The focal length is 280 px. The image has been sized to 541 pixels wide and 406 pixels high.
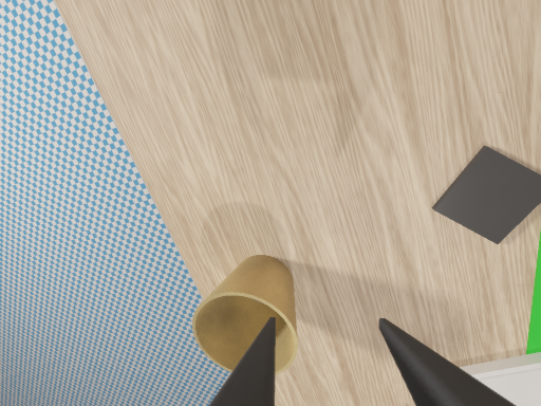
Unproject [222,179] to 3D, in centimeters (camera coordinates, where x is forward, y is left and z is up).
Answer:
(26.8, 4.7, 2.3)

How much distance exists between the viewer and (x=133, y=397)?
179.8 cm

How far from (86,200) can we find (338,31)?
4.733 feet

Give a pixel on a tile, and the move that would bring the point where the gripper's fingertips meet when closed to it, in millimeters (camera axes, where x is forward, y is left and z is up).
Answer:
(491,195), offset (68, -144, 71)

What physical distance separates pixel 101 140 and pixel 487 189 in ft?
4.37

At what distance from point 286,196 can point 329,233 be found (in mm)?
54

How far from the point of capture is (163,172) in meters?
0.28

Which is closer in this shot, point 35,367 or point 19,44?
point 19,44

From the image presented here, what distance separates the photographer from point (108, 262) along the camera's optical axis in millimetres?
1419

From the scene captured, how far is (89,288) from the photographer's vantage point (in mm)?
1517

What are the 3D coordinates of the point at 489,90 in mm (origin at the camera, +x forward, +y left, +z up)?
(199, -159, 82)

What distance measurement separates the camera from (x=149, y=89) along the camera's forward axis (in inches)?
9.89

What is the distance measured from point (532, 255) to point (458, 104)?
14.6cm

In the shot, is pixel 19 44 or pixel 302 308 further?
pixel 19 44

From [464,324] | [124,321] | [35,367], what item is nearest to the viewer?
[464,324]

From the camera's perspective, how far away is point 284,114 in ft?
0.77

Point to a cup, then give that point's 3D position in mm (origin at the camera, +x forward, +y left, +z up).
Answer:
(246,316), at (290, 25, -120)

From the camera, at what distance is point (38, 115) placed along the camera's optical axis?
119.6 centimetres

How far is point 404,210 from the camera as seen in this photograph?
242 millimetres
